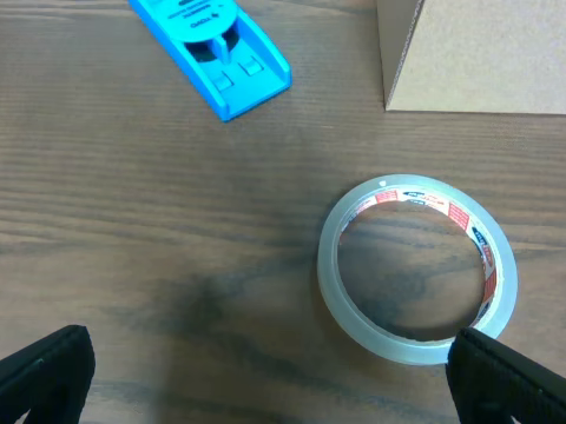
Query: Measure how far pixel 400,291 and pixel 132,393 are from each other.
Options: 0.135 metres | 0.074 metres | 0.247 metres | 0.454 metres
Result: 0.135 metres
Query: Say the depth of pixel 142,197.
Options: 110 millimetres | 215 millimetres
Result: 215 millimetres
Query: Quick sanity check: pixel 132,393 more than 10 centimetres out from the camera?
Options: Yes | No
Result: Yes
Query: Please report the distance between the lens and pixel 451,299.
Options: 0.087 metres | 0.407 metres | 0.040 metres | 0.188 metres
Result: 0.188 metres
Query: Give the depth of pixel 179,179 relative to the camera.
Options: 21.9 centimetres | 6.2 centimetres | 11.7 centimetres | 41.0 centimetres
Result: 21.9 centimetres
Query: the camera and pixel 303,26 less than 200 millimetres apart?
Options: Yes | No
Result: No
